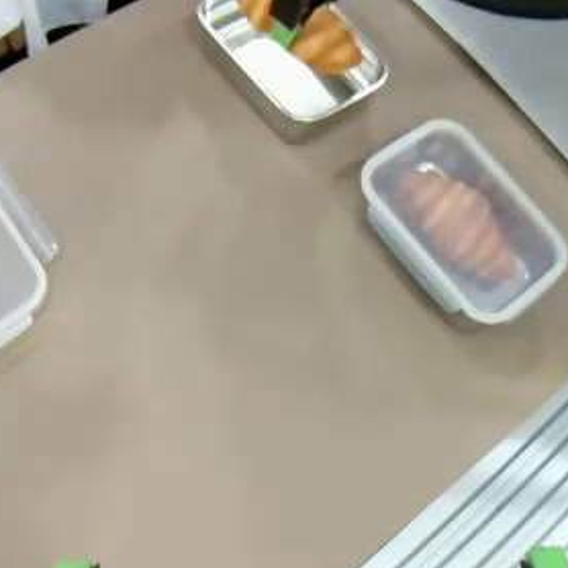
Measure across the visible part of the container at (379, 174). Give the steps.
Physical span ~ 19.7 cm
Opposite edges: (388, 144), (530, 305)
Span in the image = sqrt((530 - 388)**2 + (305 - 144)**2) = 215 px
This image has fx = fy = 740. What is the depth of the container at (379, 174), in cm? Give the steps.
Distance = focal length * physical span / span in the image = 740 * 19.7 / 215 = 67.8 cm
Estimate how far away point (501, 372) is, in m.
0.684
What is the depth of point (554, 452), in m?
0.825
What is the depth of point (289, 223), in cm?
68.7
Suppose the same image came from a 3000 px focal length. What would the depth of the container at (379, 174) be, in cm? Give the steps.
Distance = focal length * physical span / span in the image = 3000 * 19.7 / 215 = 274.9 cm
